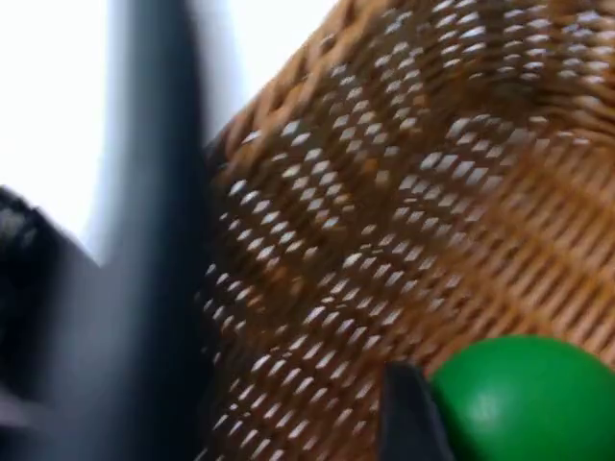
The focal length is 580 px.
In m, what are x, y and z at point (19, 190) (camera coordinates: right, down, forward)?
(-0.152, -0.030, 0.313)

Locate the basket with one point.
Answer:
(404, 212)

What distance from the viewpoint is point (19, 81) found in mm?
344

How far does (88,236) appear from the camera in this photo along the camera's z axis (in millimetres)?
299

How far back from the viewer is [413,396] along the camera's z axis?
0.100 m

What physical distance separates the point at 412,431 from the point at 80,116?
29.6 cm

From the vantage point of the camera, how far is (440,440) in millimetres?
87

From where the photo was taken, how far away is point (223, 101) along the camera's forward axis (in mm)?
322

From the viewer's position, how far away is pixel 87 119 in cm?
32.7

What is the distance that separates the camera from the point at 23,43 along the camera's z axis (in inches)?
14.01

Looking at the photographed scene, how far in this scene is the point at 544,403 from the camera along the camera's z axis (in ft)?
0.325

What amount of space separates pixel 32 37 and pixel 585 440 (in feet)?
1.215

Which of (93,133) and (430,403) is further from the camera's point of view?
(93,133)

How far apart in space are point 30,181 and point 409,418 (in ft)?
0.928

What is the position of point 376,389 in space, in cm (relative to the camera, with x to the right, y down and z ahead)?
(2.5, 5.1, 21.1)

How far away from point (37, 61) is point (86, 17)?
40 mm

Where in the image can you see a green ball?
(524, 398)

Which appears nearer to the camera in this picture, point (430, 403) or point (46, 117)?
point (430, 403)
